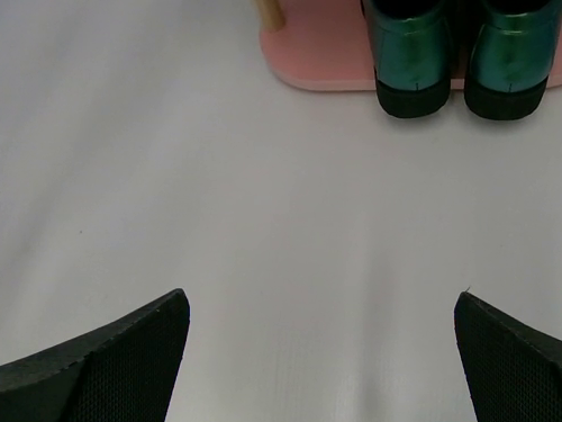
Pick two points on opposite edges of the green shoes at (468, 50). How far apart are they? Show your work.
Physical size ≈ 15.4 cm
Edge pixels: (371, 50), (555, 50)
Size in pixels = 555 − 371 = 184 px
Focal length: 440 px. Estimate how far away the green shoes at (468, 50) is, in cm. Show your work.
Depth = focal length × physical size / size in pixels = 440 × 15.4 / 184 = 36.8 cm
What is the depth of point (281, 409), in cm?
39.6
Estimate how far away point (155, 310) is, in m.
0.123
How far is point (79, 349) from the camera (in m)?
0.093
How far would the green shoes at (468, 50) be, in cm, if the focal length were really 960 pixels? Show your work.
Depth = focal length × physical size / size in pixels = 960 × 15.4 / 184 = 80.3 cm
